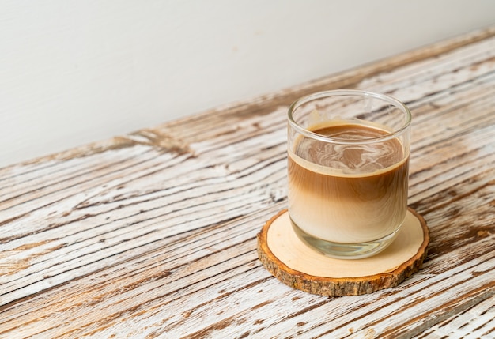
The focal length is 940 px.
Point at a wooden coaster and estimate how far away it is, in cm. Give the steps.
Pixel: (340, 271)
Edge pixels: (259, 258), (422, 260)
Size in pixels = sqrt((422 - 259)^2 + (260 - 258)^2) = 163 px
True size ≈ 10.2 cm
Distance from the camera = focal length * true size / size in pixels = 940 * 10.2 / 163 = 58.8 cm
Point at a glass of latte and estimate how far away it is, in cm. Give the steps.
Pixel: (348, 171)
Edge pixels: (346, 258), (349, 90)
Size in pixels = sqrt((349 - 346)^2 + (258 - 90)^2) = 168 px
True size ≈ 10.3 cm
Distance from the camera = focal length * true size / size in pixels = 940 * 10.3 / 168 = 57.6 cm
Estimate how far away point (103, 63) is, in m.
0.77
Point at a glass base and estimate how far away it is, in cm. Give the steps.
Pixel: (345, 247)
Edge pixels: (299, 238), (391, 242)
Size in pixels = sqrt((391 - 299)^2 + (242 - 238)^2) = 92 px
True size ≈ 5.8 cm
Distance from the camera = focal length * true size / size in pixels = 940 * 5.8 / 92 = 59.3 cm
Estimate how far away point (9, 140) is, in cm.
75.7
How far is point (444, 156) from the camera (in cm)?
72.5
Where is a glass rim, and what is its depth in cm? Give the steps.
Pixel: (349, 94)
Edge pixels: (287, 114), (410, 118)
Size in pixels = sqrt((410 - 287)^2 + (118 - 114)^2) = 123 px
True size ≈ 7.9 cm
Distance from the camera = focal length * true size / size in pixels = 940 * 7.9 / 123 = 60.4 cm
